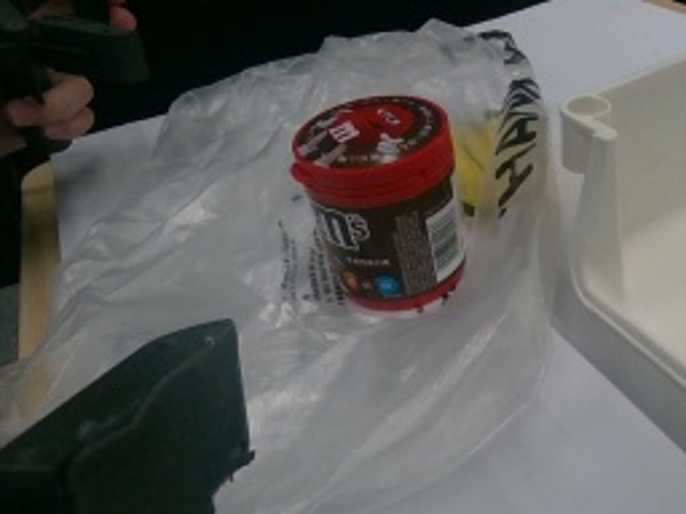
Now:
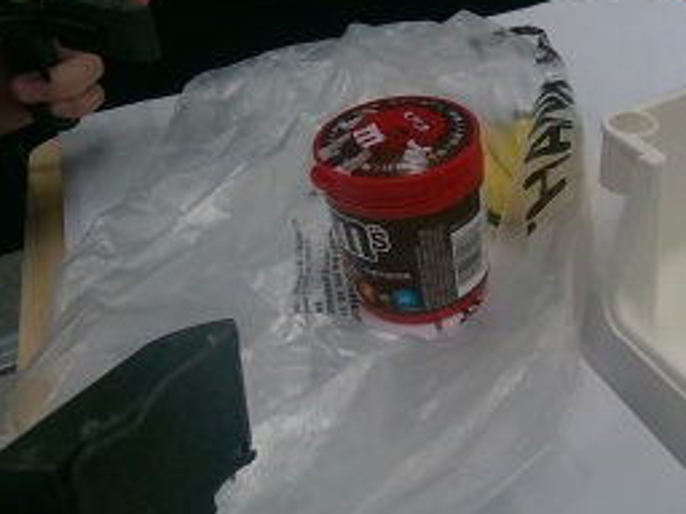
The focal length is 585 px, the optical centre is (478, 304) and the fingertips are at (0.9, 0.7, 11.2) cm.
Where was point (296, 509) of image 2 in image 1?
[287, 472]
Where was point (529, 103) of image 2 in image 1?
[499, 101]
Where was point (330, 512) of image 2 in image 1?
[319, 469]
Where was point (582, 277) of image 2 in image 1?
[551, 252]
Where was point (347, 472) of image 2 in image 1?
[334, 435]
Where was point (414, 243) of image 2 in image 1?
[391, 229]
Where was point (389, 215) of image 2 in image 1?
[367, 203]
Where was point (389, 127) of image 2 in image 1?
[363, 123]
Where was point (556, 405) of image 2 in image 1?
[529, 367]
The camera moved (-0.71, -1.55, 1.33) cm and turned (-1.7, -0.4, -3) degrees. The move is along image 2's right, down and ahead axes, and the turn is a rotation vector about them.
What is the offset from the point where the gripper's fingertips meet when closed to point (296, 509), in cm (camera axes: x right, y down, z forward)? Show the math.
Match in image 1: (287, 472)
Lens distortion: small
With the camera's turn undone = (287, 472) rotated by (1.7, 0.4, 3) degrees = (285, 443)
Shift in y = 443 - 509 = -66 px
Pixels from centre = 443 - 304 = 139 px
Depth = (focal length * move down - pixels from centre * move ahead) / shift = (585 * (-1.55) - 139 * 1.33) / (-66) = (-906.75 - 184.87) / (-66) = -1091.62 / (-66) = 16.5 cm
Right of the camera = (x - centre x) * depth / focal length = (296 - 478) * 16.5 / 585 = -5.1 cm
Down from the camera = (y - centre y) * depth / focal length = (509 - 304) * 16.5 / 585 = 5.8 cm
Offset = (right, down, depth) - fingertips = (-5.1, 5.8, 16.5) - (0.9, 0.7, 11.2) = (-6.0, 5.1, 5.3) cm
Between the fingers? no
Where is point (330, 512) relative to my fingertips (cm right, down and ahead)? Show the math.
Match in image 1: (319, 469)
Lens distortion: small
With the camera's turn undone = (319, 469) rotated by (1.7, 0.4, 3) degrees = (317, 442)
Shift in y = 442 - 512 = -70 px
Pixels from centre = 442 - 304 = 138 px
Depth = (focal length * move down - pixels from centre * move ahead) / shift = (585 * (-1.55) - 138 * 1.33) / (-70) = (-906.75 - 183.54) / (-70) = -1090.29 / (-70) = 15.6 cm
Right of the camera = (x - centre x) * depth / focal length = (330 - 478) * 15.6 / 585 = -3.9 cm
Down from the camera = (y - centre y) * depth / focal length = (512 - 304) * 15.6 / 585 = 5.5 cm
Offset = (right, down, depth) - fingertips = (-3.9, 5.5, 15.6) - (0.9, 0.7, 11.2) = (-4.8, 4.8, 4.4) cm
Between the fingers? no
